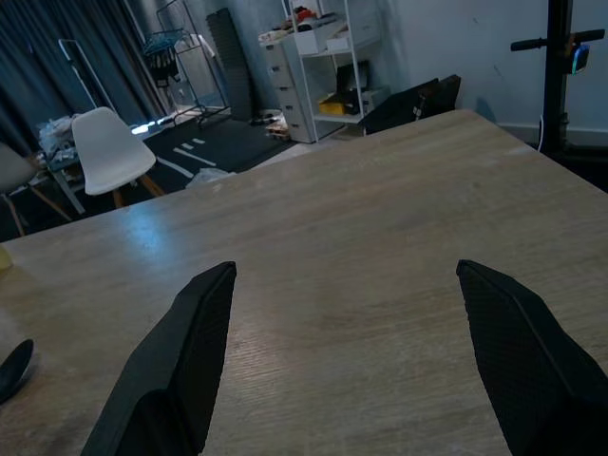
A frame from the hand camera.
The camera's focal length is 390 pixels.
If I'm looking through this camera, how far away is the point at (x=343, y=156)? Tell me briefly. About 0.610 m from the camera.
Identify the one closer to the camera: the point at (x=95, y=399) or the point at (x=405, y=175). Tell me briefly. It's the point at (x=95, y=399).
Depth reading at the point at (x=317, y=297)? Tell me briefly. Close to 0.350 m.
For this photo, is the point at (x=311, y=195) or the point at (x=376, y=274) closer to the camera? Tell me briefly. The point at (x=376, y=274), it seems.
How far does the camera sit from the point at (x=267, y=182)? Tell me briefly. I'd estimate 0.607 m.
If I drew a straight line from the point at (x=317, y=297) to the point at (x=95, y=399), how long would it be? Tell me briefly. Straight line: 0.206 m.
